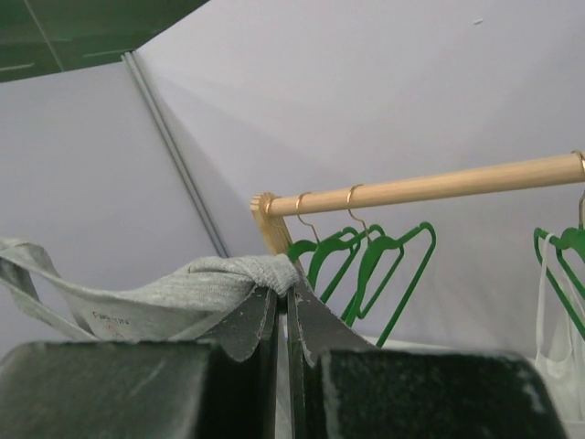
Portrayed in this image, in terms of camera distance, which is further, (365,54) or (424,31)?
(365,54)

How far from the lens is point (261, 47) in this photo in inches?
30.24

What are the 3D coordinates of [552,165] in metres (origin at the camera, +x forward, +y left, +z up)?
(0.333, -0.244, 0.053)

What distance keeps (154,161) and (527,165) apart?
0.923m

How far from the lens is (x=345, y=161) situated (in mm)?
793

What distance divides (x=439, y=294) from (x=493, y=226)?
220mm

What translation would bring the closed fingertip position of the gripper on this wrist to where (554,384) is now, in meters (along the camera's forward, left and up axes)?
(0.306, -0.340, -0.188)

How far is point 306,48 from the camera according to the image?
715 mm

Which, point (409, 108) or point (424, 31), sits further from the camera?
point (409, 108)

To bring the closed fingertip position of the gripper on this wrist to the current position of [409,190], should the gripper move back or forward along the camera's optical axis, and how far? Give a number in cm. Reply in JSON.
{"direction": "forward", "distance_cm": 25.9}

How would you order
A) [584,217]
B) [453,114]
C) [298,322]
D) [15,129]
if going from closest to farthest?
[298,322] < [584,217] < [453,114] < [15,129]

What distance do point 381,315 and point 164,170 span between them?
0.741 m

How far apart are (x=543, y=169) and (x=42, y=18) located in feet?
11.244

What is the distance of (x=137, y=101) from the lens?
98.9 centimetres

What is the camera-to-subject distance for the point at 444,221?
2.479 feet

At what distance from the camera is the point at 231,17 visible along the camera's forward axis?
772mm

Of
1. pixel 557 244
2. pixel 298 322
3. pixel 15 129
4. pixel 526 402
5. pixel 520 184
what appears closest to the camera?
pixel 526 402

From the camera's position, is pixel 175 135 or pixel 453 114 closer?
pixel 453 114

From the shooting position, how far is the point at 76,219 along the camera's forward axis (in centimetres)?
84.3

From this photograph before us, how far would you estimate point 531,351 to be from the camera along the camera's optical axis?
2.595 feet

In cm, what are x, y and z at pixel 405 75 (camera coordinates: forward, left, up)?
(64.1, -20.3, 26.5)

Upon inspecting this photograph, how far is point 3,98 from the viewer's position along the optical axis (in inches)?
29.43

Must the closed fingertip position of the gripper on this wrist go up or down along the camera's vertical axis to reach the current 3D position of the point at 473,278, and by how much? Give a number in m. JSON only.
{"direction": "down", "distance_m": 0.103}

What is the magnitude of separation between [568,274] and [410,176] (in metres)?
0.337

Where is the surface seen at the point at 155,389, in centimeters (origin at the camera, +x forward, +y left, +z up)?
(3.1, 1.2, -1.5)

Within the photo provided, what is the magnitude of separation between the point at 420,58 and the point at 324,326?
2.131ft

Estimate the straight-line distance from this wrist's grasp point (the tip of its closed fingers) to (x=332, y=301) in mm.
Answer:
878
